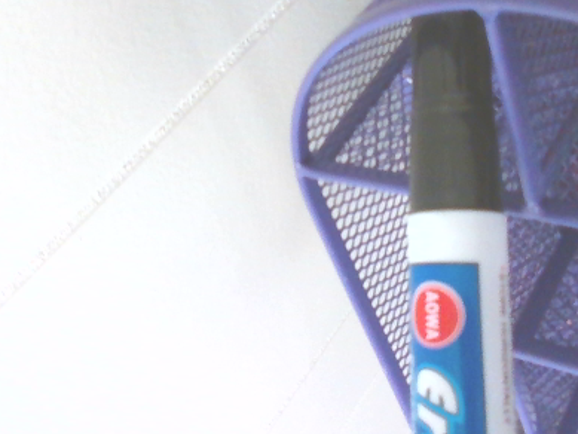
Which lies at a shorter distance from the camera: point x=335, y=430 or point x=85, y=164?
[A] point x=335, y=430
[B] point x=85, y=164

B

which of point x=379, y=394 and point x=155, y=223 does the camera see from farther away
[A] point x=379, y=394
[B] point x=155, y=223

A

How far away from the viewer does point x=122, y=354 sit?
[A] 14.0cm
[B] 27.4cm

B

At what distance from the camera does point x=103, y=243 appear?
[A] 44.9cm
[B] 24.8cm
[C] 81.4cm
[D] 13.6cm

B

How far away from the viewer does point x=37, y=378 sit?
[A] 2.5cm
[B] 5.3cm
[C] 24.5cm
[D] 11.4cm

C

